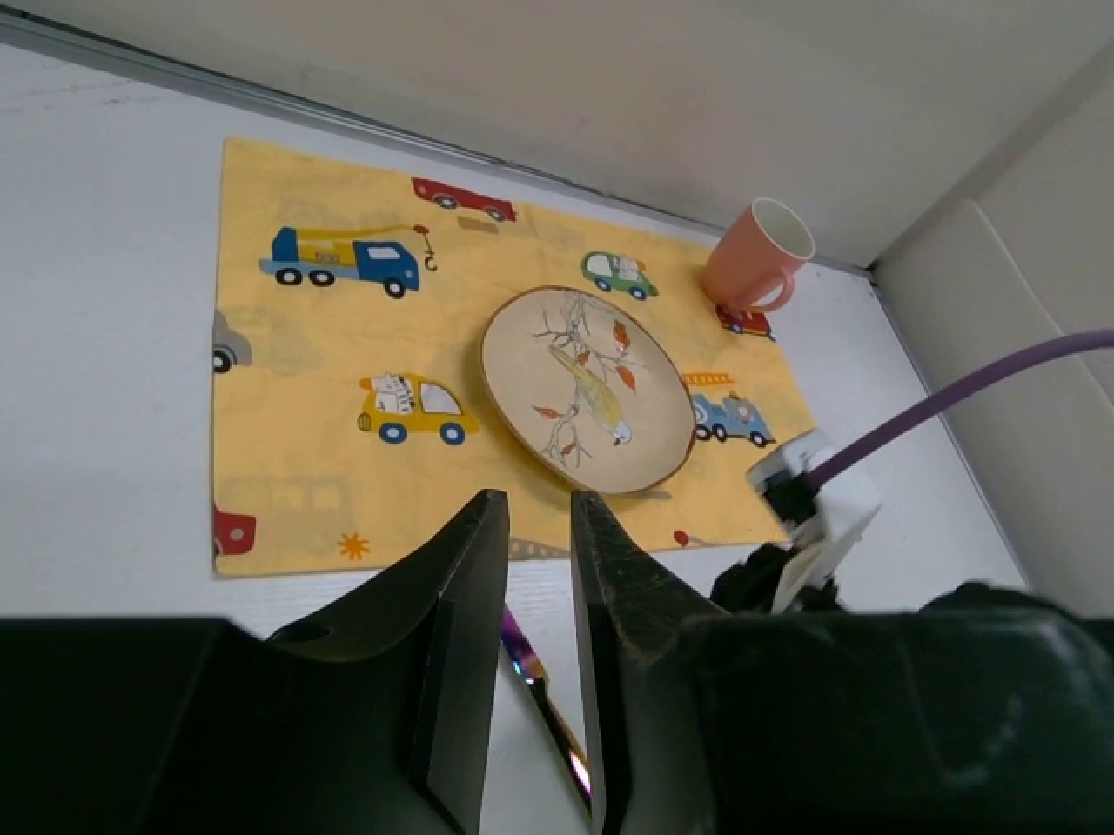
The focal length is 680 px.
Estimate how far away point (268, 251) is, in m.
0.50
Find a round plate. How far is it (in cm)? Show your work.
Pixel: (589, 392)
Endpoints: (503, 306), (671, 474)
Span in pixels = √((671 − 503)² + (474 − 306)²) = 238 px
True span ≈ 19.5 cm
Distance = focal length × true span / span in pixels = 680 × 19.5 / 238 = 55.7 cm
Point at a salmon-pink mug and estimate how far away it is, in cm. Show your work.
Pixel: (768, 244)
Endpoints: (729, 308), (792, 213)
Span in pixels = √((792 − 729)² + (308 − 213)²) = 114 px
True span ≈ 11.7 cm
Distance = focal length × true span / span in pixels = 680 × 11.7 / 114 = 69.8 cm
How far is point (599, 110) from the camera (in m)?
0.68
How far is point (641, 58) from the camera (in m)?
0.65
